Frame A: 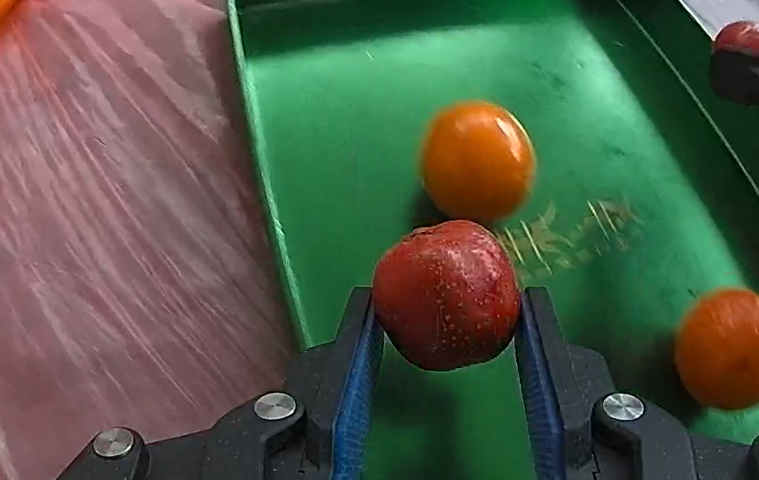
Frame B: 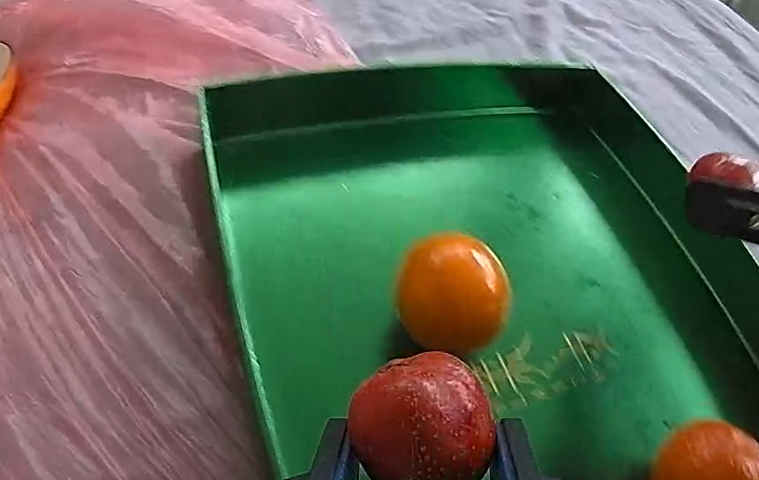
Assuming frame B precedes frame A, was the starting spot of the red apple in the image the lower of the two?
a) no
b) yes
b) yes
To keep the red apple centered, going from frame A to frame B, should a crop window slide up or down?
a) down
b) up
a) down
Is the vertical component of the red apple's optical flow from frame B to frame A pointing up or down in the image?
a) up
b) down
a) up
